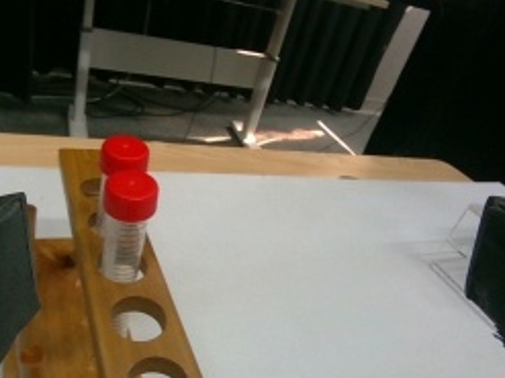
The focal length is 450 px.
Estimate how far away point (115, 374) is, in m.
0.153
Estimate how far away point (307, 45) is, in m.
2.371
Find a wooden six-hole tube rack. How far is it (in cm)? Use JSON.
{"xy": [76, 366], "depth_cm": 22.9}
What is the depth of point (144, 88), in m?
2.258
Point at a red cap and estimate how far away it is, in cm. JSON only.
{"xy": [131, 191], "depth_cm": 16.8}
